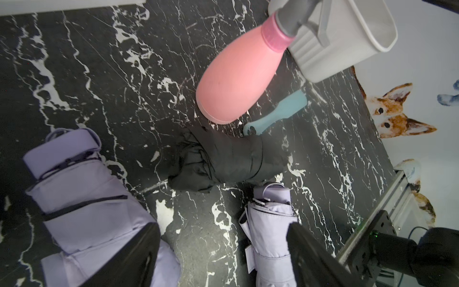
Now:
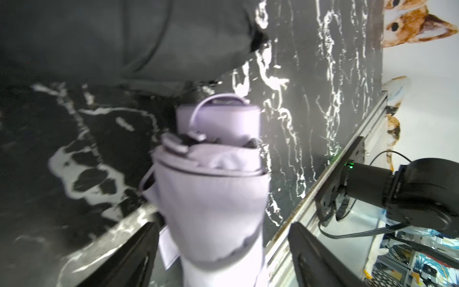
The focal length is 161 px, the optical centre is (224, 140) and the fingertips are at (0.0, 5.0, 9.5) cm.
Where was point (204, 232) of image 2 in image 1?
[272, 239]
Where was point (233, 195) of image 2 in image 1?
[282, 223]
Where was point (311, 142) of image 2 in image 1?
[331, 211]
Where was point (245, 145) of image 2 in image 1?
[285, 203]
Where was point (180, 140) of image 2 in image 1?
[260, 200]
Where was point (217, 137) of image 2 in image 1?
[273, 200]
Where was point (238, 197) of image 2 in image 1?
[284, 224]
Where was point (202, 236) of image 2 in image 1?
[271, 241]
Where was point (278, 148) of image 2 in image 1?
[305, 213]
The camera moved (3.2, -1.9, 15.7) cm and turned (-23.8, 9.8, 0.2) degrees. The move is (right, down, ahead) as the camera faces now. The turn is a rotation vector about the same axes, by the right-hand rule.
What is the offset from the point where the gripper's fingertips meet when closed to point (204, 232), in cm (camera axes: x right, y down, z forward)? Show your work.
Same point in image 1: (272, 239)
Lens distortion: small, but non-square pixels can throw off triangulation
Depth ≈ 7.9 cm
Right of the camera ≈ -1.0 cm
Down from the camera ≈ 4.2 cm
Offset = (right, down, depth) − fingertips = (-1.0, 4.2, 7.9) − (0.0, 5.0, 9.5) = (-1.0, -0.8, -1.6) cm
Between the fingers? maybe
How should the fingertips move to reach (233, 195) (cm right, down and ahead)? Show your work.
Same point in image 1: (282, 223)
Lens distortion: small, but non-square pixels can throw off triangulation
Depth ≈ 7.8 cm
Right of the camera ≈ 0.4 cm
Down from the camera ≈ 2.5 cm
Offset = (right, down, depth) − fingertips = (0.4, 2.5, 7.8) − (0.0, 5.0, 9.5) = (0.4, -2.5, -1.7) cm
Between the fingers? no
